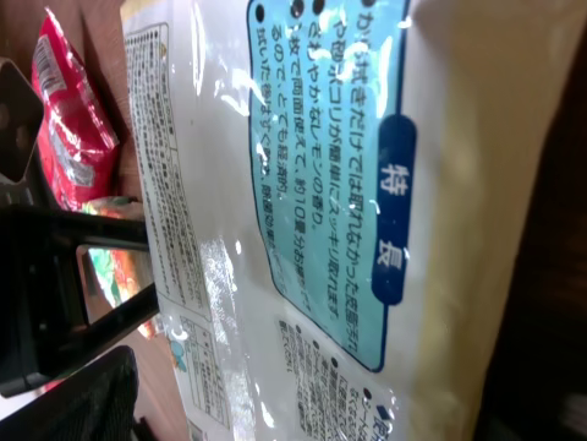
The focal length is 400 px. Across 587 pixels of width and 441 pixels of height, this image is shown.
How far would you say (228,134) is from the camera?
3.39 inches

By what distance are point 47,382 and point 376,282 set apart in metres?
0.126

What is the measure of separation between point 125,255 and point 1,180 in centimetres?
7.0

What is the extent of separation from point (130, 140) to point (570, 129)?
0.751 ft

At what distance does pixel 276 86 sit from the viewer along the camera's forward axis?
7.2cm

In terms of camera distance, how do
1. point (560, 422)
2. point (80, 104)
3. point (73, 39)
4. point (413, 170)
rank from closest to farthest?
1. point (413, 170)
2. point (560, 422)
3. point (80, 104)
4. point (73, 39)

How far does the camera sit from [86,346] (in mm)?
140

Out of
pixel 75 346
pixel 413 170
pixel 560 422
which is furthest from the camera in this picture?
pixel 75 346

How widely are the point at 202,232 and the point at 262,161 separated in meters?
0.034

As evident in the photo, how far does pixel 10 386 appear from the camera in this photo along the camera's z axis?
126 mm

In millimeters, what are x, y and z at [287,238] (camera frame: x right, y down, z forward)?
(-1, 3, 78)

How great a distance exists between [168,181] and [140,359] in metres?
0.366

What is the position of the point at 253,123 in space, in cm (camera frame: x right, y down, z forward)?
(-0.8, -1.9, 7.9)

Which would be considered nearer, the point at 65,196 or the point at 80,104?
the point at 80,104

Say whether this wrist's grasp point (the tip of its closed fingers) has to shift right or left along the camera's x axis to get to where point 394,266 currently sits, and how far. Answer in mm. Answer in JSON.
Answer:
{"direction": "right", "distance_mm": 19}

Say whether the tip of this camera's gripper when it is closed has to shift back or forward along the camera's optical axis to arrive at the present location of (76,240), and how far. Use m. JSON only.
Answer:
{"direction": "forward", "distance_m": 0.055}

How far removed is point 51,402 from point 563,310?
89 millimetres

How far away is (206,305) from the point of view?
11.0cm

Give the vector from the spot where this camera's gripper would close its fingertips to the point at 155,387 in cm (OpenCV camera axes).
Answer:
(-13.4, 13.2, 29.6)

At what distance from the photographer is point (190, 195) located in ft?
0.341

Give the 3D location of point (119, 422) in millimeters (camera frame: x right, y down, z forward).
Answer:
(-37, 43, 83)

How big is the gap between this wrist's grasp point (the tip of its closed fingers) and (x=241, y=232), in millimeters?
33

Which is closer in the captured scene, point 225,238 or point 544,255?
point 544,255

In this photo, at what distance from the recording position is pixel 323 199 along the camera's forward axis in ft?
0.224

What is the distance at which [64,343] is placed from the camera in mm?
137

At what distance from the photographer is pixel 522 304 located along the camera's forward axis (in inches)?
2.99
